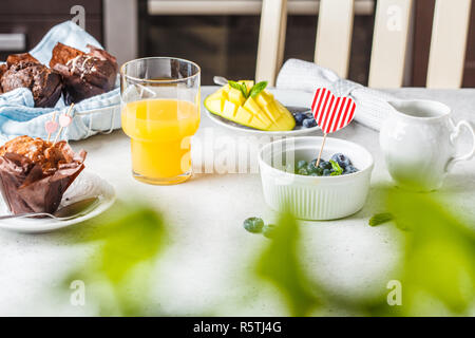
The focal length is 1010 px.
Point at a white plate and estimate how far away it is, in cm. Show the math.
Position in the image: (284, 100)
Endpoints: (214, 121), (310, 105)
Apparent span = √((310 − 214)² + (121 − 105)²) = 97 px
Real span ≈ 10.2 cm
Distance = focal length × real span / apparent span = 1010 × 10.2 / 97 = 106.2 cm
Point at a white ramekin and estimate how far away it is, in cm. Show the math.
Position in the image: (314, 187)
Endpoints: (261, 171), (368, 186)
Apparent span = √((368 − 261)² + (186 − 171)²) = 108 px
Real span ≈ 8.9 cm
Distance = focal length × real span / apparent span = 1010 × 8.9 / 108 = 83.2 cm
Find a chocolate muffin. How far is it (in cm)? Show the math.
Position in the image: (83, 71)
Endpoints: (50, 61), (115, 80)
Apparent span = √((115 − 50)² + (80 − 61)²) = 68 px
Real span ≈ 6.7 cm
Distance = focal length × real span / apparent span = 1010 × 6.7 / 68 = 99.5 cm
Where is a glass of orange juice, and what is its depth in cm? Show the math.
Position in the image: (160, 116)
Endpoints: (158, 57), (162, 184)
Apparent span = √((162 − 158)² + (184 − 57)²) = 127 px
Real span ≈ 11.3 cm
Distance = focal length × real span / apparent span = 1010 × 11.3 / 127 = 89.9 cm
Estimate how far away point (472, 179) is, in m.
0.912
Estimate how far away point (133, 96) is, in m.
0.896
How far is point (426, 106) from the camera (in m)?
0.899
